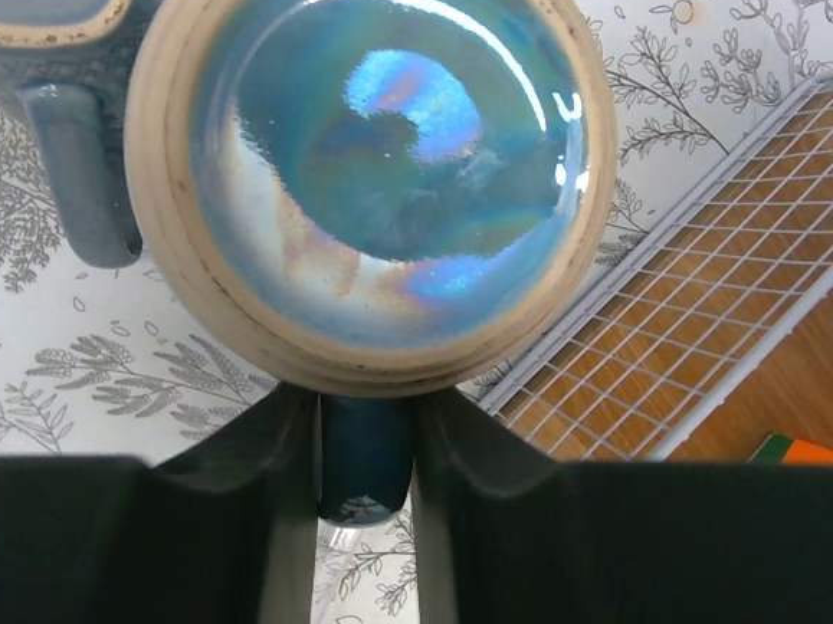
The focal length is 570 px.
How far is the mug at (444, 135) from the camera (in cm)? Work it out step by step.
Physical span ≈ 7.9 cm
Opposite edges: (186, 304), (592, 39)
Apparent span = √((592 − 186)² + (304 − 39)²) = 485 px
Depth = focal length × physical span ÷ apparent span = 570 × 7.9 ÷ 485 = 9.3 cm
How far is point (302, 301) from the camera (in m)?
0.087
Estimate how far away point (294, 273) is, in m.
0.087
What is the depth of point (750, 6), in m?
0.225
